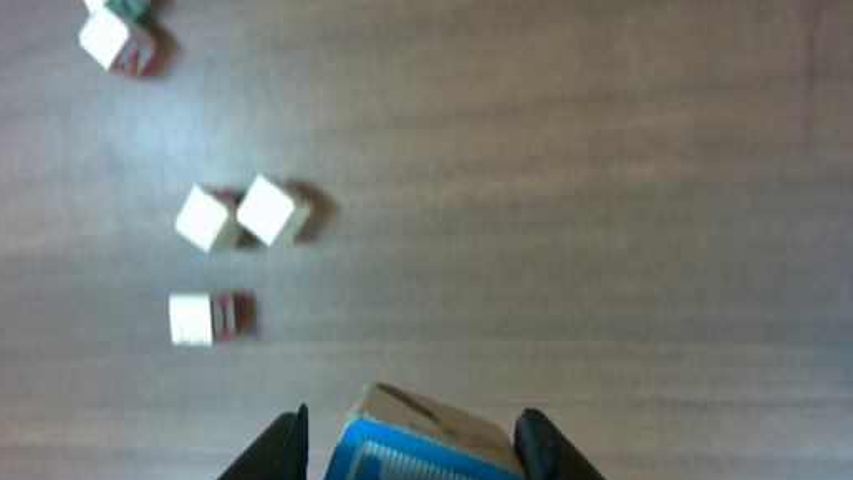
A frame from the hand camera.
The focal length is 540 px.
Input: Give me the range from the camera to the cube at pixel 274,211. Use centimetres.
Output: Approximately 32 centimetres
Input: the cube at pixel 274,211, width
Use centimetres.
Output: Approximately 4 centimetres
